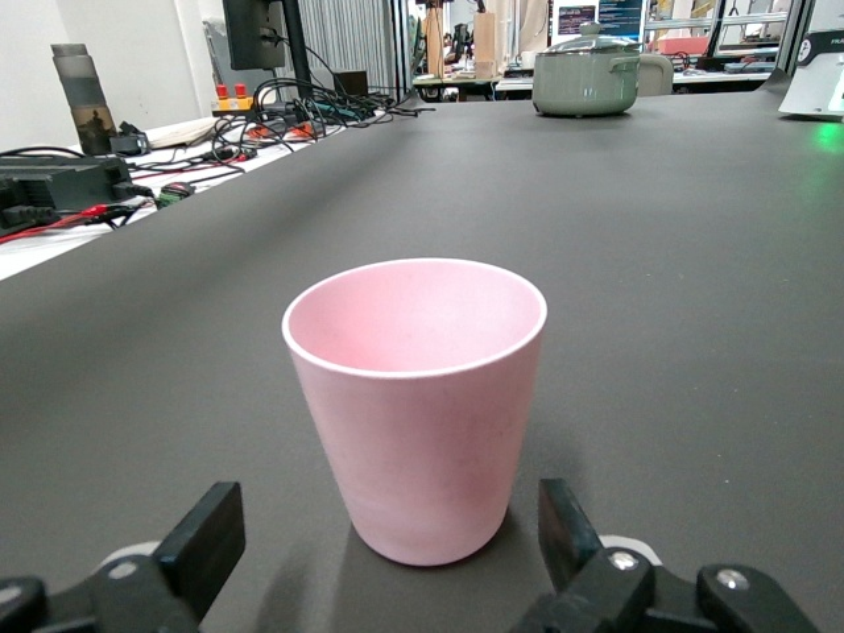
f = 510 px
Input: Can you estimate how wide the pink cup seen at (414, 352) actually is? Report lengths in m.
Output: Probably around 0.065 m.
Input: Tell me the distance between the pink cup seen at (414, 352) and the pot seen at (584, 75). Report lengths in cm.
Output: Around 115.1 cm, point to point.
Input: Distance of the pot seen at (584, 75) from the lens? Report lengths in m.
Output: Maybe 1.130 m.
